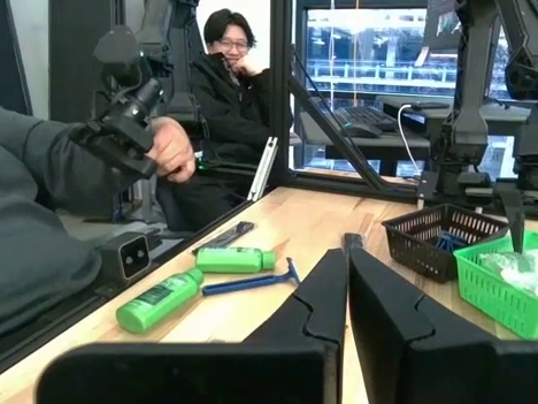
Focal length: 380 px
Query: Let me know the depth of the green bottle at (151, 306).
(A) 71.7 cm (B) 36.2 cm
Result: B
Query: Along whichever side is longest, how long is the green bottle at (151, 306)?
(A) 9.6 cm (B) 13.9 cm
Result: A
